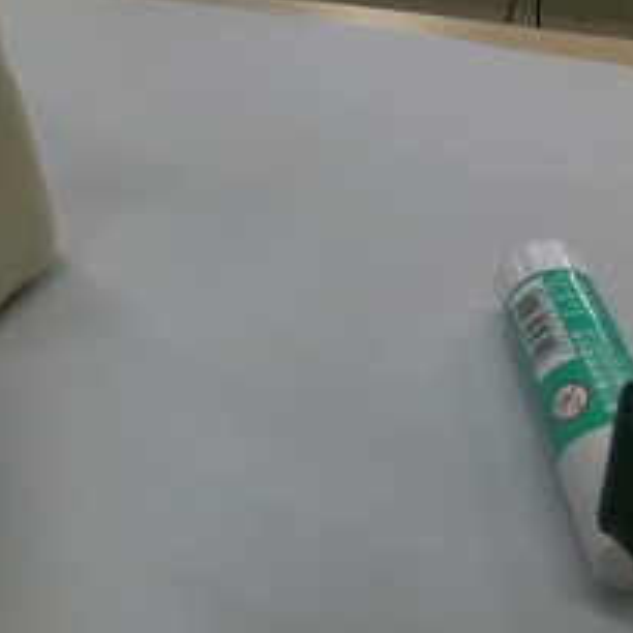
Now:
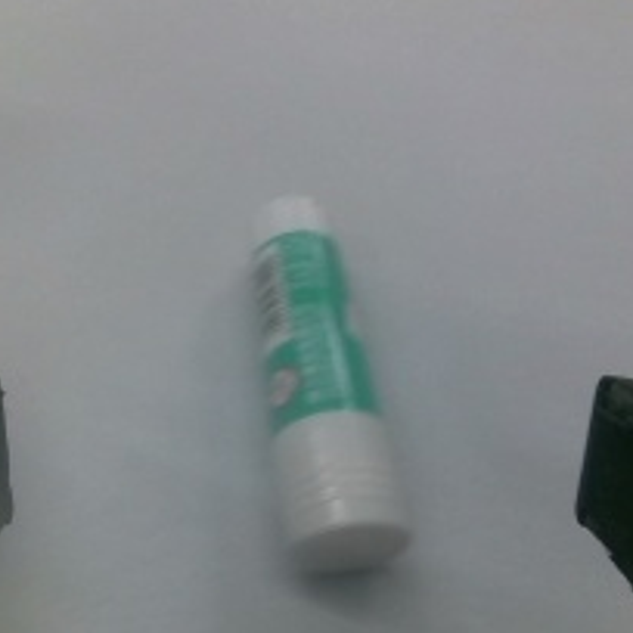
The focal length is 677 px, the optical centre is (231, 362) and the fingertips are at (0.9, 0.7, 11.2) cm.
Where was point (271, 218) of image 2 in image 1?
[529, 258]
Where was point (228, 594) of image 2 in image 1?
[517, 601]
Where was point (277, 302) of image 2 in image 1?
[550, 328]
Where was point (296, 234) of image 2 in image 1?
[557, 271]
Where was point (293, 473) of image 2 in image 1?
[587, 483]
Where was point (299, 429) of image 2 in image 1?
[592, 439]
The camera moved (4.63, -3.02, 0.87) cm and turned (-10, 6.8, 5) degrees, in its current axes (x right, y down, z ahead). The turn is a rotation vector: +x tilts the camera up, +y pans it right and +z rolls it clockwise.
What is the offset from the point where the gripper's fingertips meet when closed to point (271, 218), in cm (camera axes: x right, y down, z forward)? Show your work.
In image 1: (529, 258)
Lens distortion: small
With the camera's turn undone = (529, 258) rotated by (10, -6.8, -5) degrees = (433, 117)
Shift in x = 433 - 271 = 162 px
Pixels from centre = 433 - 231 = 202 px
Depth = (focal length × move right - pixels from centre × move ahead) / shift = (677 × 4.63 - 202 × 0.87) / 162 = (3134.51 - 175.74) / 162 = 2958.77 / 162 = 18.3 cm
Right of the camera = (x - centre x) × depth / focal length = (271 - 231) × 18.3 / 677 = 1.1 cm
Down from the camera = (y - centre y) × depth / focal length = (218 - 362) × 18.3 / 677 = -3.9 cm
From the fingertips = (right, down, depth) - fingertips = (1.1, -3.9, 18.3) - (0.9, 0.7, 11.2) = (0.2, -4.6, 7.1) cm
Would closing now pinch that exact spot? no
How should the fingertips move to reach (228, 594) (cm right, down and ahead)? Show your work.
In image 1: (517, 601)
Lens distortion: small
With the camera's turn undone = (517, 601) rotated by (10, -6.8, -5) degrees = (430, 448)
Shift in x = 430 - 228 = 202 px
Pixels from centre = 430 - 231 = 199 px
Depth = (focal length × move right - pixels from centre × move ahead) / shift = (677 × 4.63 - 199 × 0.87) / 202 = (3134.51 - 173.13) / 202 = 2961.38 / 202 = 14.7 cm
Right of the camera = (x - centre x) × depth / focal length = (228 - 231) × 14.7 / 677 = -0.1 cm
Down from the camera = (y - centre y) × depth / focal length = (594 - 362) × 14.7 / 677 = 5.0 cm
From the fingertips = (right, down, depth) - fingertips = (-0.1, 5.0, 14.7) - (0.9, 0.7, 11.2) = (-1.0, 4.3, 3.5) cm
Would closing now pinch that exact spot? no
